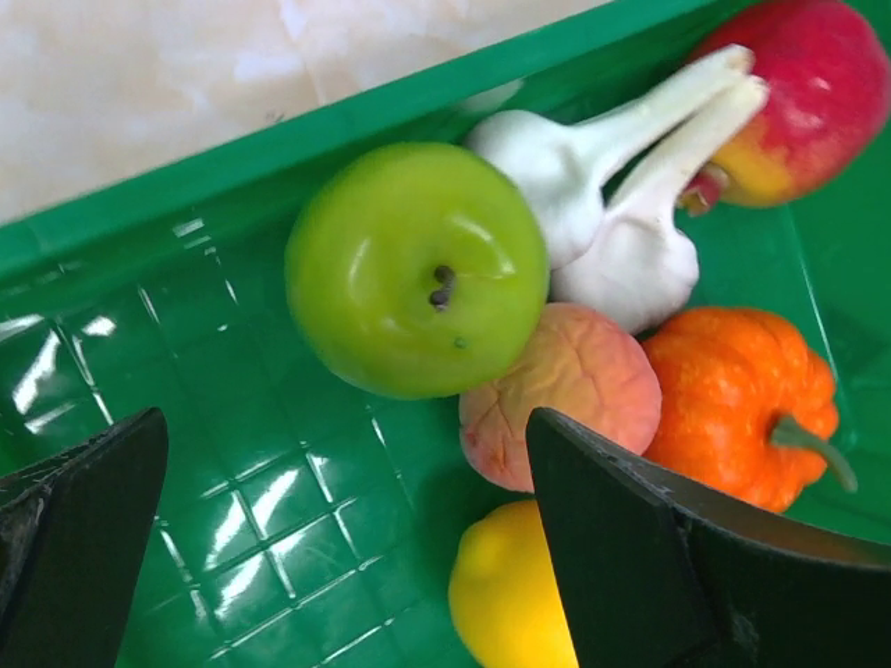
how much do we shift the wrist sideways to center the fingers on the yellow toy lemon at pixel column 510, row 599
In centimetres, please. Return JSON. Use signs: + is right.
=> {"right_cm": 5.1}
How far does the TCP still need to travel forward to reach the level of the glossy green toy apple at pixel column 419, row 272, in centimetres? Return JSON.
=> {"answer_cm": 3.1}
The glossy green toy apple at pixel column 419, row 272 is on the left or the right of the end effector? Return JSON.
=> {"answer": "right"}
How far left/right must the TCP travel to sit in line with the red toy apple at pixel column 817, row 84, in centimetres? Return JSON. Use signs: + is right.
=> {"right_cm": 15.6}
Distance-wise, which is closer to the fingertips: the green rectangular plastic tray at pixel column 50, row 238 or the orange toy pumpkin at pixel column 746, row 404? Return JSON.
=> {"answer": "green rectangular plastic tray"}
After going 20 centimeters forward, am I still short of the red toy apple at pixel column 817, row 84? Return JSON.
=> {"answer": false}
